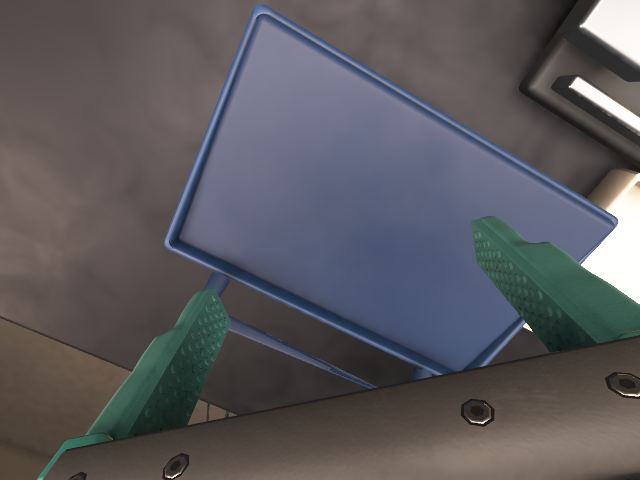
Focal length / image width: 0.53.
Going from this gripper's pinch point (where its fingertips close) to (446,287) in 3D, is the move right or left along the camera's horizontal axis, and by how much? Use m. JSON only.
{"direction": "right", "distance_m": 0.067}

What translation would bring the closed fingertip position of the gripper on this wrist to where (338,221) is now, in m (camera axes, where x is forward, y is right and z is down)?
(0.047, 0.001, -0.026)

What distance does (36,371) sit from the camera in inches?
57.45

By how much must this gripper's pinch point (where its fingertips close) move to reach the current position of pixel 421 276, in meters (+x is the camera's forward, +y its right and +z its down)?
(0.059, 0.051, 0.007)

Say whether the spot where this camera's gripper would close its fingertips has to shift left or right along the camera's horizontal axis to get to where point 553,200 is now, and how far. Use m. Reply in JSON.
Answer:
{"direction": "right", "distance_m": 0.112}

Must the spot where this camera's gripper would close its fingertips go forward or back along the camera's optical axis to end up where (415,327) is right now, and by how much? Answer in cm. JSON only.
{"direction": "forward", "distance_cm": 7.8}

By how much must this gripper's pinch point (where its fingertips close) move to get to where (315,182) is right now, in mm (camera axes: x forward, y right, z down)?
(38, -12, -46)

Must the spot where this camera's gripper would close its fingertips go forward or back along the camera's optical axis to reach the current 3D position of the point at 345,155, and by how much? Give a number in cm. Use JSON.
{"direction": "forward", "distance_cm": 3.0}

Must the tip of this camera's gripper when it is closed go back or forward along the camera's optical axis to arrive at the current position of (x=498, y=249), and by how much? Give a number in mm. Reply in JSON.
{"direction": "back", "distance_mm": 35}

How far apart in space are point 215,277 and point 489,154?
0.523 feet

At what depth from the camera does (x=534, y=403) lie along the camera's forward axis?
0.051 meters

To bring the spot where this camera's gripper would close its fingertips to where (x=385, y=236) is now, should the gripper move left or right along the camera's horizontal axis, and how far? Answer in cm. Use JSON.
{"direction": "right", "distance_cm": 2.8}

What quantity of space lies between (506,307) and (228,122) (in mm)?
194

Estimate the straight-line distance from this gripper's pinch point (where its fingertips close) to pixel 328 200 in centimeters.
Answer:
5.6

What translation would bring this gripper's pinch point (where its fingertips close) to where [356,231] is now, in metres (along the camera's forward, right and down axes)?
(0.049, 0.011, -0.020)

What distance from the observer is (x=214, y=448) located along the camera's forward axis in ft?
0.200

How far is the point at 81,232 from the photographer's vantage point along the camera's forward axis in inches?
10.34

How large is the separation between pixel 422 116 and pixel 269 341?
0.471 feet

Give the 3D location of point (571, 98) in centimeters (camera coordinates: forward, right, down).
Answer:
(19.3, 13.8, -7.8)

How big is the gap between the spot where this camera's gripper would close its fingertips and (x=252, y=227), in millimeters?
76
